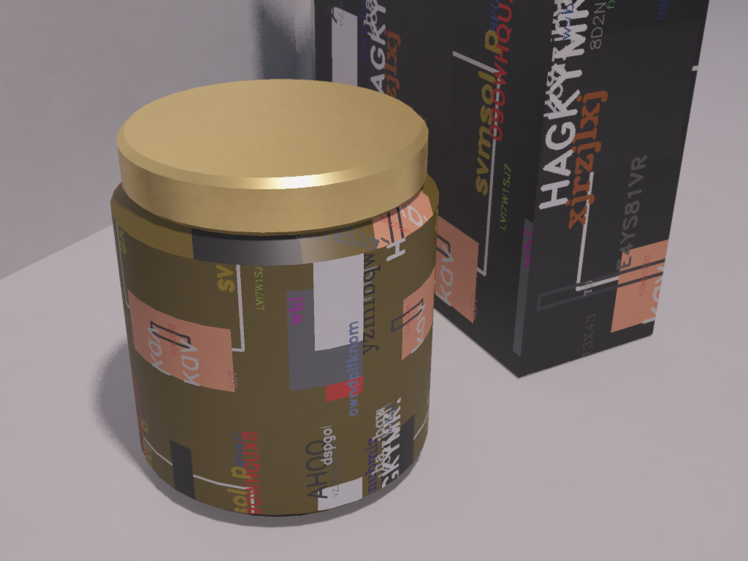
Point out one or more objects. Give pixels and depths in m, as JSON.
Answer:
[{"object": "jar", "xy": [277, 291], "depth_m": 0.234}]

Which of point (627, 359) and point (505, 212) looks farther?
point (627, 359)

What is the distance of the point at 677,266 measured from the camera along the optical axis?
0.41 meters

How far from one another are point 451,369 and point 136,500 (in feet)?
0.39

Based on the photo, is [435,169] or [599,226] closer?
[599,226]

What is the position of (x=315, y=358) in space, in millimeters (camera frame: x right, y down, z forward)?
(-15, 19, 245)

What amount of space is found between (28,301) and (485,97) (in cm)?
19.4

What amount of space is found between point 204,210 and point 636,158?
0.511ft

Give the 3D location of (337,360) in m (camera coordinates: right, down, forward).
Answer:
(-0.009, 0.020, 0.248)

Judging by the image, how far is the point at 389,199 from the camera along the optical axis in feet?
0.79

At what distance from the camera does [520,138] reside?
30.5 cm

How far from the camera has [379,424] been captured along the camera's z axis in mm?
265

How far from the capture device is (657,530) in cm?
27.2

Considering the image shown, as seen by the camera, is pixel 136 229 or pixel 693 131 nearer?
pixel 136 229

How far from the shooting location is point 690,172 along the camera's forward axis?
508 millimetres

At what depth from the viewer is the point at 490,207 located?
329 millimetres

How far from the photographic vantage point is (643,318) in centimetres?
35.7

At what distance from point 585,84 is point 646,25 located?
27 millimetres
